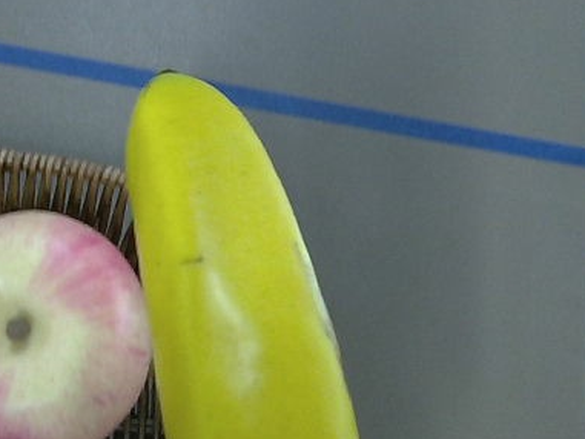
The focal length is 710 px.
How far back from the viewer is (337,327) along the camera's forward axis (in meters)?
0.318

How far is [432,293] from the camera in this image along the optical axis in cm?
33.1

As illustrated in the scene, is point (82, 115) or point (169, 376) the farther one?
point (82, 115)

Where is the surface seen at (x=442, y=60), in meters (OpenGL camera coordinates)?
(0.074, 0.079, -0.363)

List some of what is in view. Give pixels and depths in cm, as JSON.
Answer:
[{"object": "apple", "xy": [23, 335], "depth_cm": 21.0}]

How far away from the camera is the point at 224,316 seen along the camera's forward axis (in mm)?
142

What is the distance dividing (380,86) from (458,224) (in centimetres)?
7.7

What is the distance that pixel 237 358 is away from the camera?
138mm

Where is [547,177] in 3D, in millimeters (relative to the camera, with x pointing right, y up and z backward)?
(122, 20, -357)

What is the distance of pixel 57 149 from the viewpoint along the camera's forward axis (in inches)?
12.39

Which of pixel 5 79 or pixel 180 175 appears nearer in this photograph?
pixel 180 175

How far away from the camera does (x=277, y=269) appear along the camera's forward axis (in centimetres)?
15.0

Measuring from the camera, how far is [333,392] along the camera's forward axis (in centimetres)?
14.5

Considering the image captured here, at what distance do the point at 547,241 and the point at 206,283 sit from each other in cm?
24.4

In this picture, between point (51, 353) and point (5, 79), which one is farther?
point (5, 79)

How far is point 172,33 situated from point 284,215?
208 mm

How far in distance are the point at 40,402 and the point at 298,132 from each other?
0.597ft

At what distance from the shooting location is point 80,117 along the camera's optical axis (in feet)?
1.053
